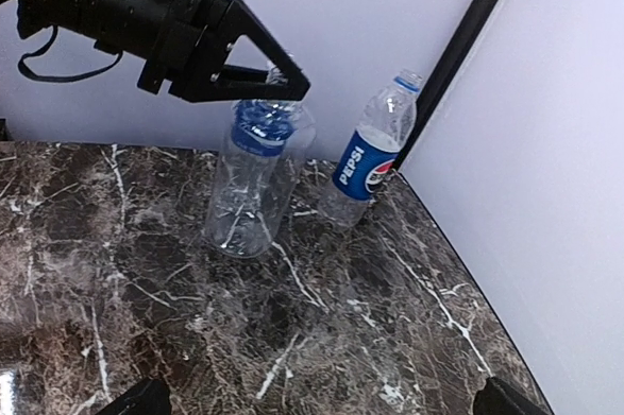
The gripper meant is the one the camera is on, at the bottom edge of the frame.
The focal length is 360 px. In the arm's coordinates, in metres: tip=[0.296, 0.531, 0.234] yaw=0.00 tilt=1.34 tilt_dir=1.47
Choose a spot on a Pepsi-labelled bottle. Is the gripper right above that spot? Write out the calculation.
Pepsi-labelled bottle: pixel (388, 121)
Going straight down, the gripper lands: below the image
Gap right in the image ≈ 0.092 m
Gap up in the image ≈ 0.330 m
Image right, in the arm's axes = (cos(yaw), sin(yaw)) = (cos(0.00), sin(0.00)) = (1.000, 0.000)
Image up, in the arm's axes = (-sin(yaw), cos(yaw)) = (0.000, 1.000)
Move = gap right × image right + gap up × image up = 0.092 × (1.000, 0.000) + 0.330 × (0.000, 1.000) = (0.092, 0.330) m
Goal = tip + move = (0.296, 0.531) + (0.092, 0.330) = (0.388, 0.861) m
Distance to move = √(0.092² + 0.330²) = 0.343 m
Lined up (within 0.02 m)? 0.343 ≥ 0.02, so no
